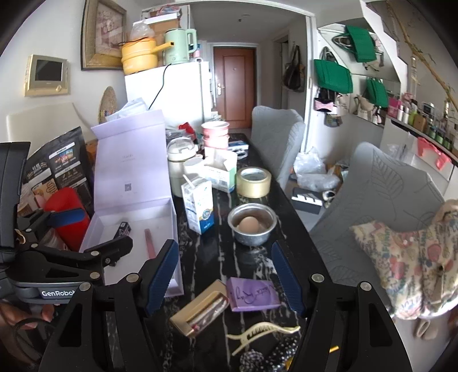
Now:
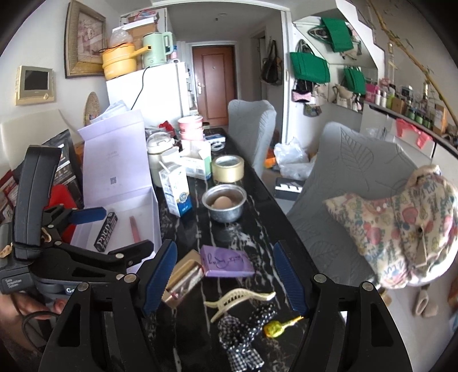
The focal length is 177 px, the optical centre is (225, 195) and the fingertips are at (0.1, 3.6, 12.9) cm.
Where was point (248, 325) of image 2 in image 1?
[272, 362]
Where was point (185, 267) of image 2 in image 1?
[209, 299]
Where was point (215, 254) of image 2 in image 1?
[243, 287]
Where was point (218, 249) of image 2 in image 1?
[246, 282]
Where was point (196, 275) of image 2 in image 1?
[220, 307]
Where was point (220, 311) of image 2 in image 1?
[243, 345]
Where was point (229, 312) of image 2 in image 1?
[251, 346]
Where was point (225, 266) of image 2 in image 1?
[253, 301]
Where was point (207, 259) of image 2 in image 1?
[234, 293]
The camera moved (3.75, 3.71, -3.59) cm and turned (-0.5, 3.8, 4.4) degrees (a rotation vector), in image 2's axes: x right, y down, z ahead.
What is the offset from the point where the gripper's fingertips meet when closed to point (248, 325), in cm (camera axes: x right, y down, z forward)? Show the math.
Same point in image 1: (272, 362)
Lens distortion: too large to triangulate
Depth ≈ 18.6 cm
Right of the camera ≈ 3.1 cm
Down from the camera ≈ 17.3 cm
From the fingertips = (right, down, depth) − fingertips = (3.1, 17.3, 18.6) − (0.1, 3.6, 12.9) = (3.0, 13.7, 5.7) cm
Would the fingertips close on that exact spot? no
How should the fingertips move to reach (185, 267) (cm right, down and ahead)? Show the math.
Same point in image 1: (209, 299)
Lens distortion: too large to triangulate
Depth ≈ 26.3 cm
Right of the camera ≈ -6.4 cm
Down from the camera ≈ 11.6 cm
From the fingertips = (right, down, depth) − fingertips = (-6.4, 11.6, 26.3) − (0.1, 3.6, 12.9) = (-6.5, 8.0, 13.4) cm
Would the fingertips close on that exact spot? no
